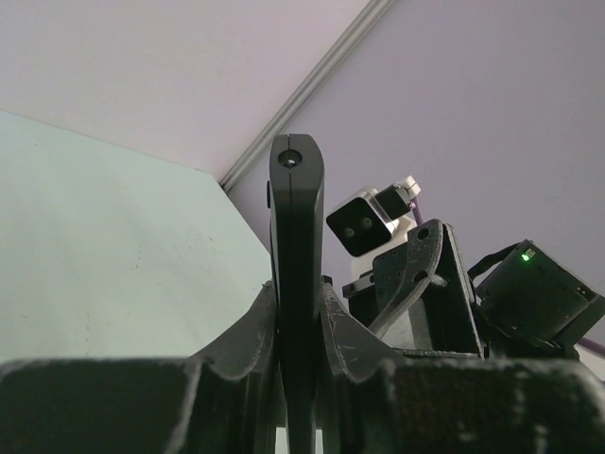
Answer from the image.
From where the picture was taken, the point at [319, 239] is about 4 in away.
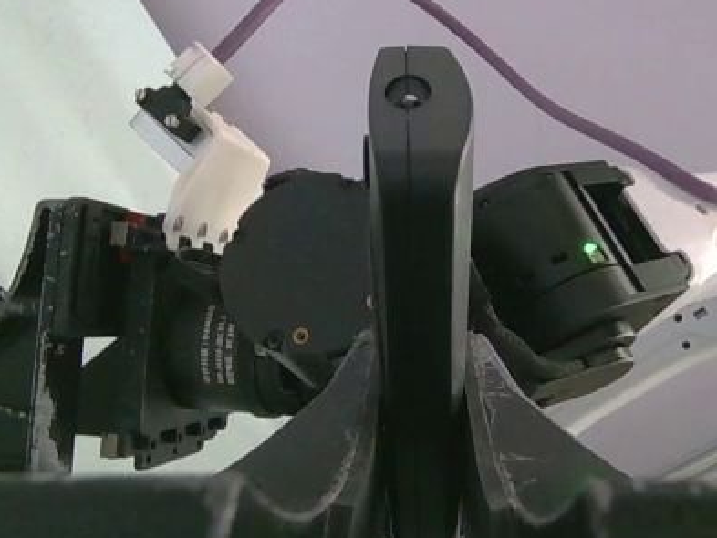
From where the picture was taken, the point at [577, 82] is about 30 in away.
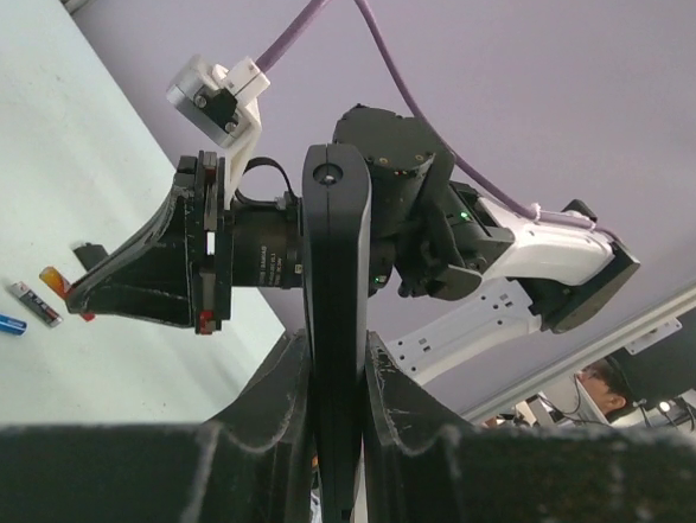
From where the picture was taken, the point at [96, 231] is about 19 in away.
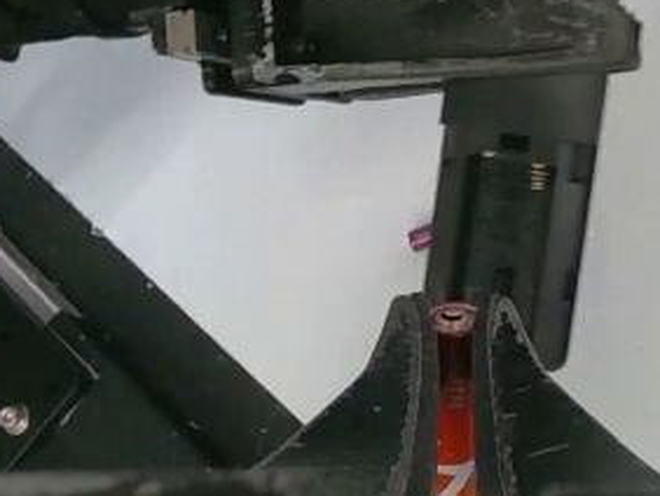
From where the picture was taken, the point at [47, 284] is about 19 in away.
